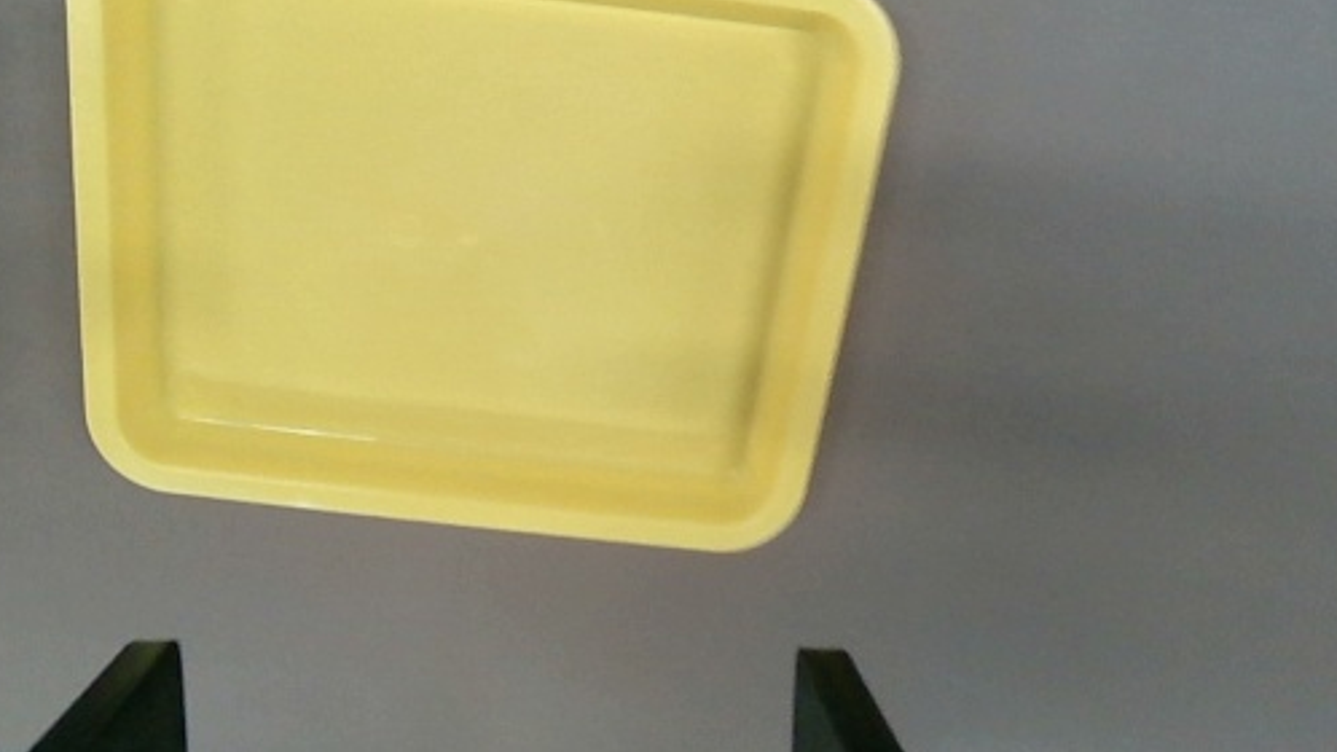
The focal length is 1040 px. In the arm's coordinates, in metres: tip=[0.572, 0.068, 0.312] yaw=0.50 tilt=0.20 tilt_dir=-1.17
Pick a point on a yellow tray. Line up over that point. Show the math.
Yellow tray: pixel (484, 221)
Spot straight below the gripper: (552, 205)
Gap right in the image ≈ -0.031 m
Gap up in the image ≈ -0.007 m
Image right, in the arm's axes = (cos(yaw), sin(yaw)) = (cos(0.50), sin(0.50)) = (0.878, 0.479)
Image up, in the arm's axes = (-sin(yaw), cos(yaw)) = (-0.479, 0.878)
Move = gap right × image right + gap up × image up = -0.031 × (0.878, 0.479) + (-0.007) × (-0.479, 0.878) = (-0.024, -0.021) m
Goal = tip + move = (0.572, 0.068) + (-0.024, -0.021) = (0.548, 0.047) m
Distance to move = √((-0.024)² + (-0.021)²) = 0.032 m
Lined up before moving (within 0.02 m)? 0.032 ≥ 0.02, so no
